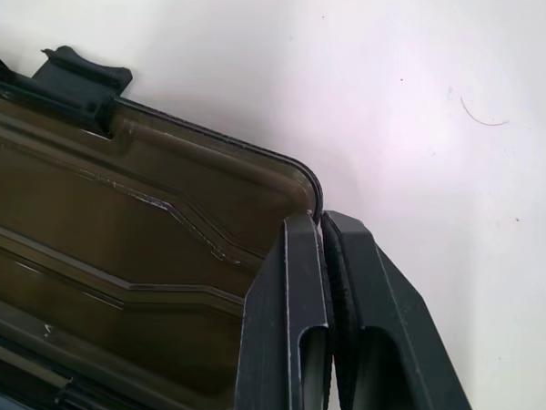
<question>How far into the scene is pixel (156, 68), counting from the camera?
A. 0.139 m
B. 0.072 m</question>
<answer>A</answer>
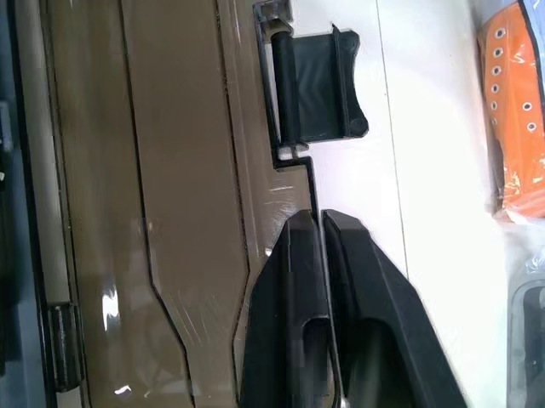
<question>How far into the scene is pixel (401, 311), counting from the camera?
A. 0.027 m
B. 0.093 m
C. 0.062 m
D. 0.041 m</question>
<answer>C</answer>
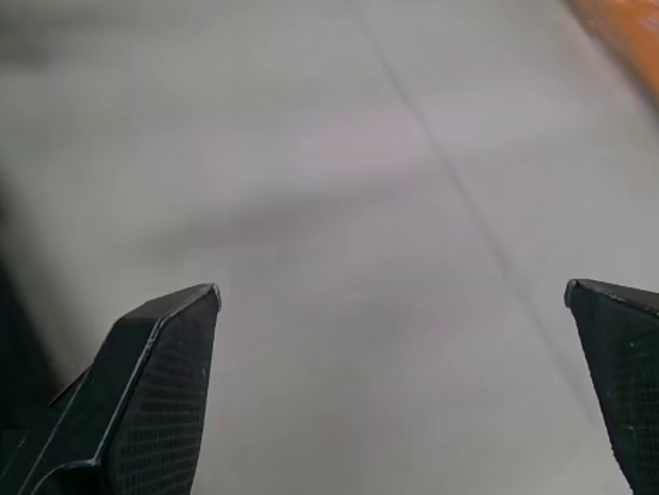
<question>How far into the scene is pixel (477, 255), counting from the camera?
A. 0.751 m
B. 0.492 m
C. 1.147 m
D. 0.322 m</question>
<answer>D</answer>
